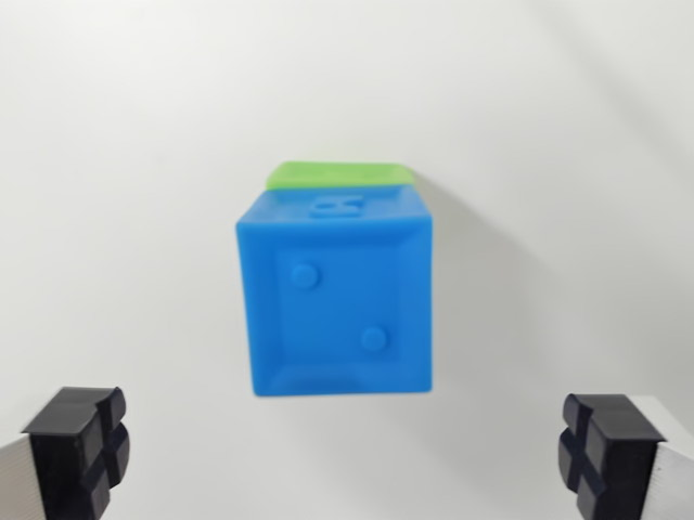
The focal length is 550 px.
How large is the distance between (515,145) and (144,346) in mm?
195

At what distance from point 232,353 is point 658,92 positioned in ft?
0.728

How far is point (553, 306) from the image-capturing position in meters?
0.259

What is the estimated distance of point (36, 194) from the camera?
0.797ft

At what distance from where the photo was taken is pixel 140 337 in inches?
10.36

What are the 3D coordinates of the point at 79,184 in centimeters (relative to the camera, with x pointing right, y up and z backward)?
(-12.0, 3.4, -24.2)

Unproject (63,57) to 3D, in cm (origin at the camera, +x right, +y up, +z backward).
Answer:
(-11.9, 8.4, -22.7)

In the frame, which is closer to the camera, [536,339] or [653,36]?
[653,36]

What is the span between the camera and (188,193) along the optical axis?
244 millimetres

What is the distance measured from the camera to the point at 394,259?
0.151 metres

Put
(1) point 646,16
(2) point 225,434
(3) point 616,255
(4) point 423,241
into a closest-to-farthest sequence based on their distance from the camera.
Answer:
(4) point 423,241
(1) point 646,16
(3) point 616,255
(2) point 225,434

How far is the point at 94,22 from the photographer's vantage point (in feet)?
0.732

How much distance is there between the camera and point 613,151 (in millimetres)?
239

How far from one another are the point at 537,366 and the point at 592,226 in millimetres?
72

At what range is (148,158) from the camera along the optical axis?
239 millimetres

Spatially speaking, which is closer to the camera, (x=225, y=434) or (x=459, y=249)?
(x=459, y=249)

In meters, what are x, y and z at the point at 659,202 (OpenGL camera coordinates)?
(0.135, 0.026, -0.245)

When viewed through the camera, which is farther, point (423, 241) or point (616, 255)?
point (616, 255)

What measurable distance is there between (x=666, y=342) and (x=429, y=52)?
0.176 metres

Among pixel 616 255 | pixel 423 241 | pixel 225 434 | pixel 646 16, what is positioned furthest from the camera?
pixel 225 434

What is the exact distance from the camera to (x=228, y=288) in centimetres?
25.6

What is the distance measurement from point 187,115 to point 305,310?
124 mm

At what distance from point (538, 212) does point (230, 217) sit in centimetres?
13.8
